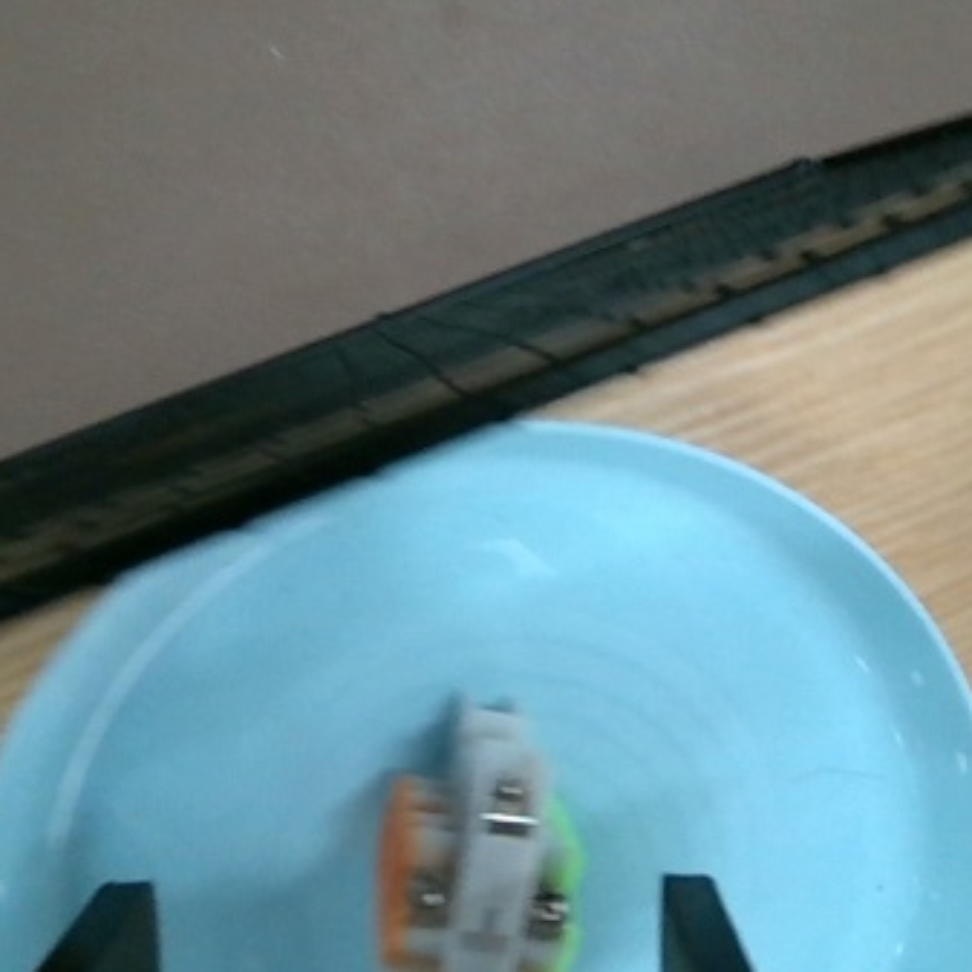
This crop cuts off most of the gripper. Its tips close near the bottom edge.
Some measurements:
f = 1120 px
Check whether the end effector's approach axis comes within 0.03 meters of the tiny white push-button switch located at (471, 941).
Yes.
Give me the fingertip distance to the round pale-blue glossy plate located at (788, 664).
0.083 meters.
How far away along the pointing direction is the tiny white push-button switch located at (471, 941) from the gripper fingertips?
0.010 meters.
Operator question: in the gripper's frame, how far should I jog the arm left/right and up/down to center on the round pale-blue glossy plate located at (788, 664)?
0.066 meters to the right, 0.029 meters up.
